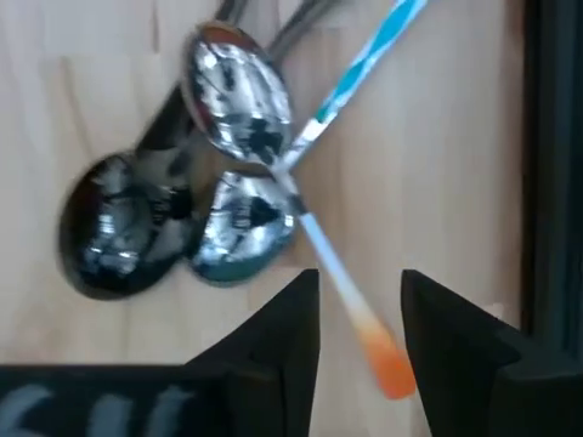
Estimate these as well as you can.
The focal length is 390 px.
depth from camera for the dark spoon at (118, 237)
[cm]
Approximately 14.5cm

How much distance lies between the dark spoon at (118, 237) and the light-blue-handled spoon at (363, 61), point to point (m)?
Approximately 0.111m

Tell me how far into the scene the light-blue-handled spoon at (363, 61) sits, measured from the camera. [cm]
Approximately 14.8cm

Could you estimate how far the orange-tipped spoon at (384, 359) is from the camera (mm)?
Approximately 171mm

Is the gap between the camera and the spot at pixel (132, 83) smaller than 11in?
Yes

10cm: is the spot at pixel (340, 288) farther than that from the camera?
Yes

